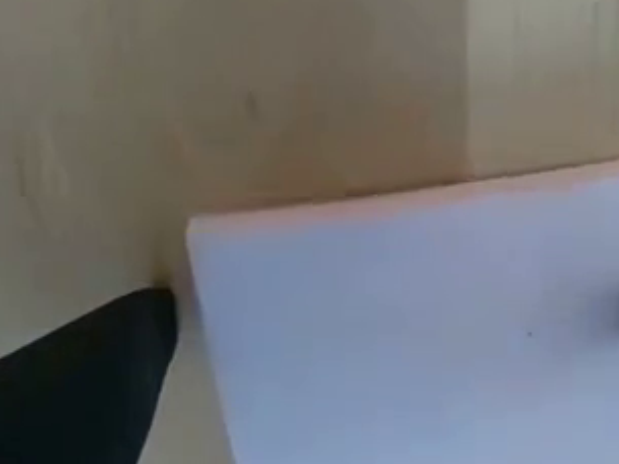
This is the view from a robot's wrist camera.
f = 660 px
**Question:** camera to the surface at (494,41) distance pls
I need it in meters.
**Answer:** 0.096

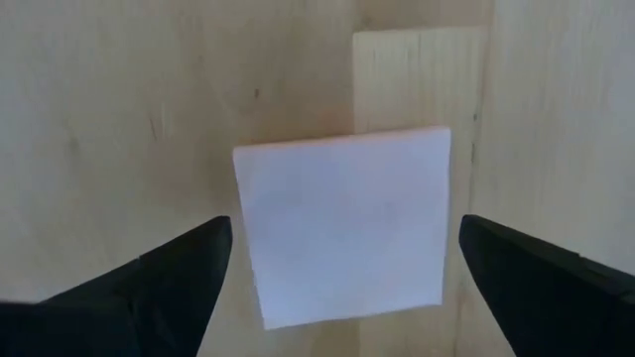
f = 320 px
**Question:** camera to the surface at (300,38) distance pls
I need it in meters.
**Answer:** 0.103

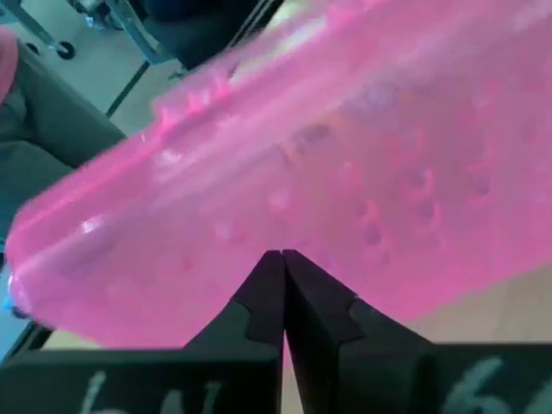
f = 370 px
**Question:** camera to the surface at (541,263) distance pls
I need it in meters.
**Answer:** 0.190

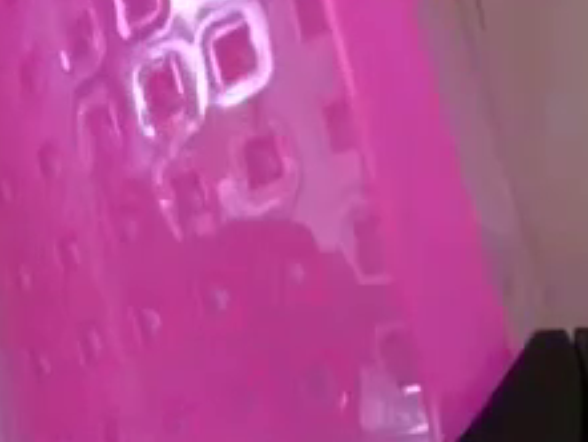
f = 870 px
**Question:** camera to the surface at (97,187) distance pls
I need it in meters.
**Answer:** 0.161

